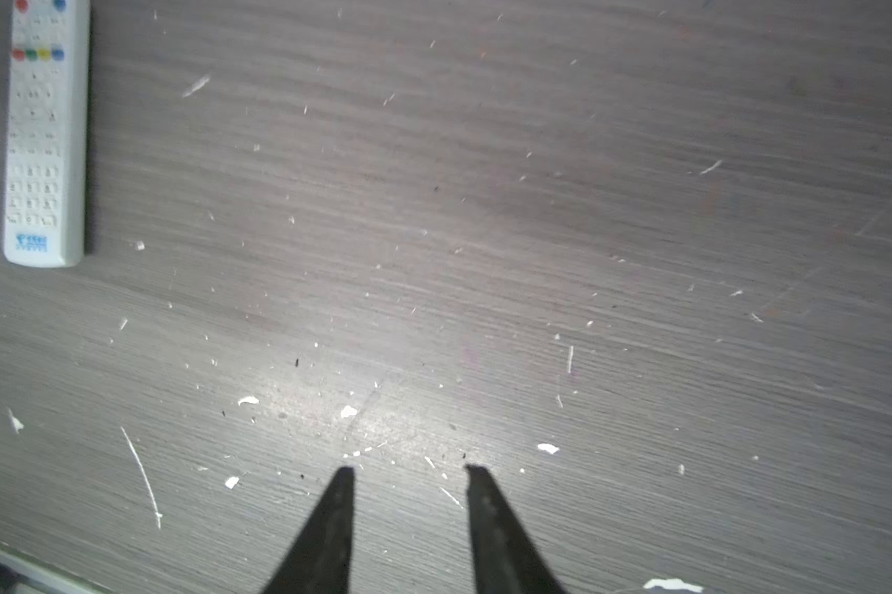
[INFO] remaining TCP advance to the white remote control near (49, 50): 22.8 cm
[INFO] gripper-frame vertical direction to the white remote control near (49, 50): up
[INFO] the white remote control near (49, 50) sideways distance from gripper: left 24.9 cm
